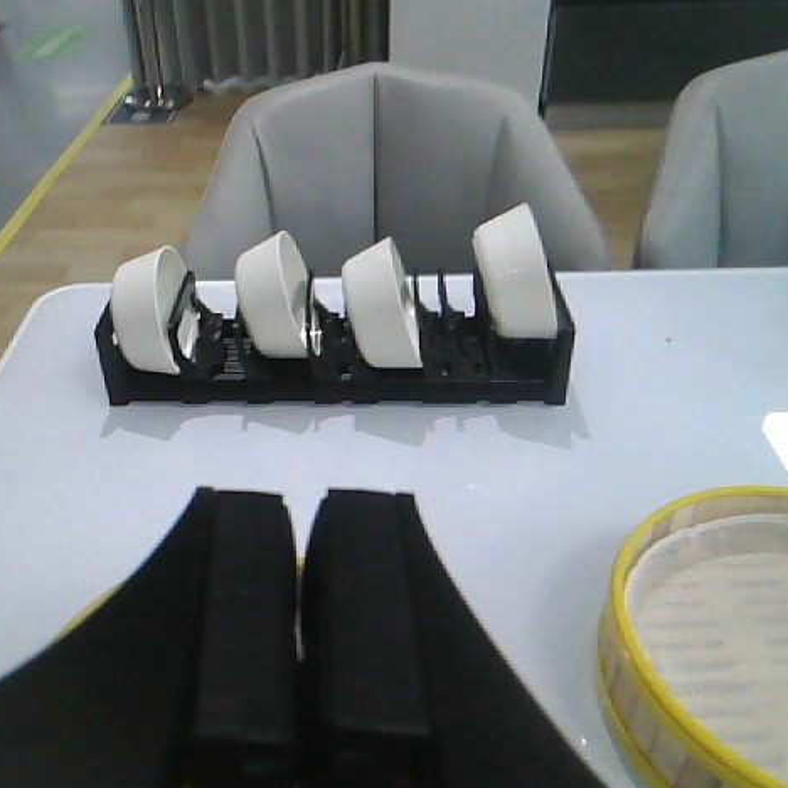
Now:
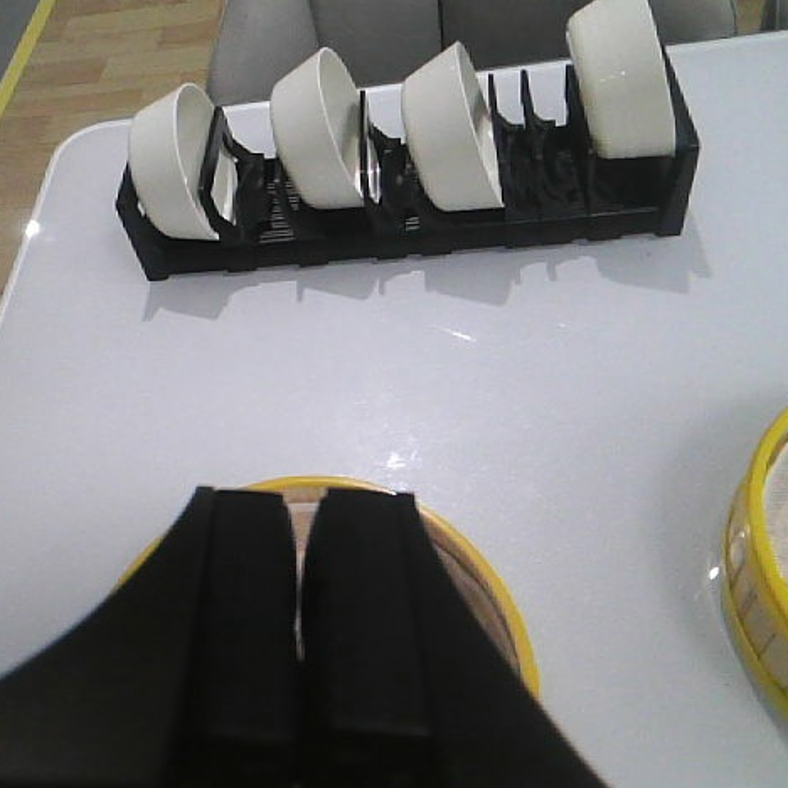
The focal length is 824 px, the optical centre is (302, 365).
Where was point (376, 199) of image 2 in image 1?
[317, 353]
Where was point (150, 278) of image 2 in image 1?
[112, 403]
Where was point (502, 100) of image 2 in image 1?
[423, 292]
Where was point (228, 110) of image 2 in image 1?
[195, 278]
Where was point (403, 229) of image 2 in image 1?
[338, 379]
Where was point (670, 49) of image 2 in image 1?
[559, 273]
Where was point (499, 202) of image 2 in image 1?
[418, 363]
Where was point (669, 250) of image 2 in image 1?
[555, 415]
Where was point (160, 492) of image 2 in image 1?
[102, 580]
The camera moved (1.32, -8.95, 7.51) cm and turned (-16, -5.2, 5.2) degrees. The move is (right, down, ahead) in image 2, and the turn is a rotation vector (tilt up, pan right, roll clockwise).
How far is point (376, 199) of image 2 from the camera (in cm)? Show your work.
Match in image 1: (317, 353)
Lens distortion: small
Corrected for the turn = (317, 353) rotated by (16, 5.2, -5.2) degrees = (383, 110)
Parallax in y = 110 − 199 = -89 px
Pixels from centre = 110 − 365 = -255 px
Depth = (focal length × move down − pixels from centre × move ahead) ÷ parallax = (824 × (-8.95) − (-255) × 7.51) ÷ (-89) = (-7374.8 − (-1915.05)) ÷ (-89) = -5459.75 ÷ (-89) = 61.3 cm
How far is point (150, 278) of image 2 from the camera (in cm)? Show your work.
Match in image 1: (112, 403)
Lens distortion: small
Corrected for the turn = (112, 403) rotated by (16, 5.2, -5.2) degrees = (180, 185)
Parallax in y = 185 − 278 = -93 px
Pixels from centre = 185 − 365 = -180 px
Depth = (focal length × move down − pixels from centre × move ahead) ÷ parallax = (824 × (-8.95) − (-180) × 7.51) ÷ (-93) = (-7374.8 − (-1351.8)) ÷ (-93) = -6023 ÷ (-93) = 64.8 cm
